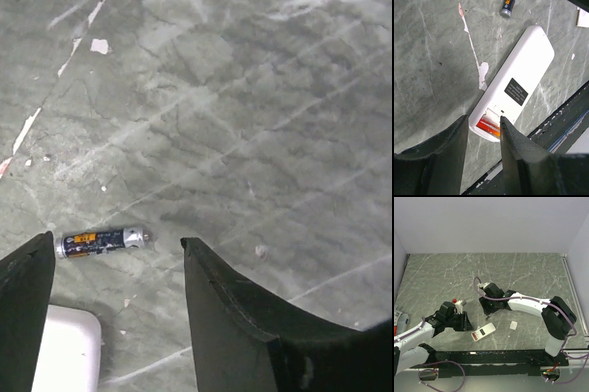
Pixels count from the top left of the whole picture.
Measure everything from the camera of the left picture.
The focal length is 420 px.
Question: Does the spot at pixel column 371, row 252 or the spot at pixel column 25, row 257 sit farther from the camera?
A. the spot at pixel column 371, row 252 B. the spot at pixel column 25, row 257
Answer: A

Question: What depth would a depth sensor at the camera report for the veined stone bench seen at column 296, row 107?
A. 28.6 cm B. 10.5 cm C. 6.3 cm D. 17.3 cm
Answer: D

Question: Straight-line distance, the spot at pixel column 109, row 209 to the veined stone bench seen at column 296, row 107?
A. 35.9 cm B. 4.5 cm C. 9.0 cm D. 18.0 cm
Answer: C

Question: In terms of distance to the camera, which is greater: the spot at pixel column 70, row 5 or the spot at pixel column 109, row 209?
A. the spot at pixel column 70, row 5 B. the spot at pixel column 109, row 209
Answer: B

Question: Less than 30 cm from the camera: is that where the spot at pixel column 376, row 173 is?
A. Yes B. No
Answer: A

Question: Estimate the true distance between the spot at pixel column 25, row 257 and the spot at pixel column 116, row 344.
A. 5.5 cm B. 11.5 cm
Answer: B

Question: Guess how far the spot at pixel column 113, row 192 is from the lens.
A. 30.9 cm B. 18.5 cm
Answer: B

